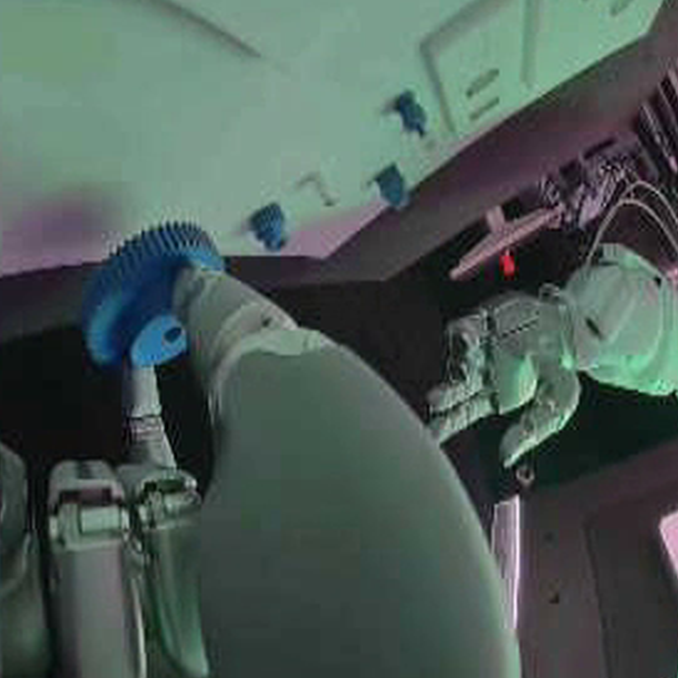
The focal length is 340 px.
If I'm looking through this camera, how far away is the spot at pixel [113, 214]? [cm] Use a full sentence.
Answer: The range from the camera to the spot at pixel [113, 214] is 12.4 centimetres.
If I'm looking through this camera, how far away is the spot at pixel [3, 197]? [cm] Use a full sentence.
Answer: The range from the camera to the spot at pixel [3, 197] is 7.3 centimetres.
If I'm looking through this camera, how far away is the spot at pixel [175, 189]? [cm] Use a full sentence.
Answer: The range from the camera to the spot at pixel [175, 189] is 14.1 centimetres.
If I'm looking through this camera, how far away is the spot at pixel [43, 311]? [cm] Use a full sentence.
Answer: The range from the camera to the spot at pixel [43, 311] is 14.3 centimetres.
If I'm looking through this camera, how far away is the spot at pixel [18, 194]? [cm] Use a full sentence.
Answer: The range from the camera to the spot at pixel [18, 194] is 7.8 centimetres.
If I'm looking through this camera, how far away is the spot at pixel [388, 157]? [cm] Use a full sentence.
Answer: The range from the camera to the spot at pixel [388, 157] is 24.8 centimetres.
